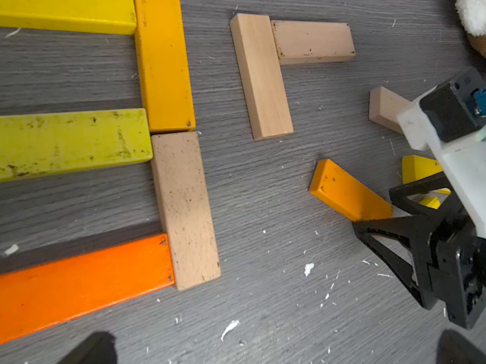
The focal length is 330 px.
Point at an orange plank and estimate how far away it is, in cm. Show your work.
Location: (35, 298)
Endpoints: (65, 259), (80, 316)
Size in the image = sqrt((80 - 65)**2 + (316 - 259)**2) = 59 px
Physical size ~ 2.8 cm
Distance = focal length * physical size / size in the image = 330 * 2.8 / 59 = 15.7 cm
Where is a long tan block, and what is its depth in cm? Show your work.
Location: (266, 102)
Endpoints: (248, 14), (274, 137)
Size in the image = sqrt((274 - 248)**2 + (137 - 14)**2) = 126 px
Physical size ~ 9.0 cm
Distance = focal length * physical size / size in the image = 330 * 9.0 / 126 = 23.6 cm
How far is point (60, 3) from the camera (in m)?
0.19
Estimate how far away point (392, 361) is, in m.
0.30
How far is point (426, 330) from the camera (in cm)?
33.1
